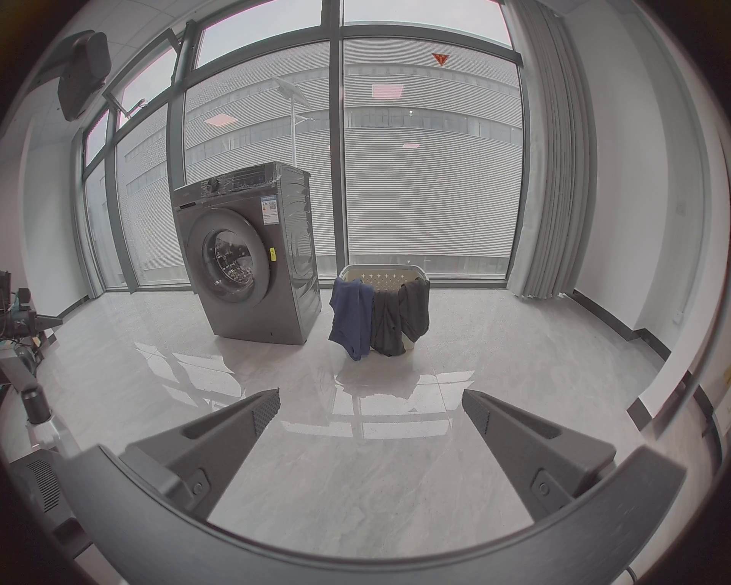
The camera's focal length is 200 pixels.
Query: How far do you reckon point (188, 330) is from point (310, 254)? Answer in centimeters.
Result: About 100.5cm.
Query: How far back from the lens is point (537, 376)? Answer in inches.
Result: About 26.8in.
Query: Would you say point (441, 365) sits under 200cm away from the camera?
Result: Yep.
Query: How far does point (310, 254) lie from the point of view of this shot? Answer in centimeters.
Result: About 104.7cm.
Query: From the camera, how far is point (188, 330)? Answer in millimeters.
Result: About 1045mm.
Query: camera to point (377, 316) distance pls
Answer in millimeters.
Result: About 788mm.
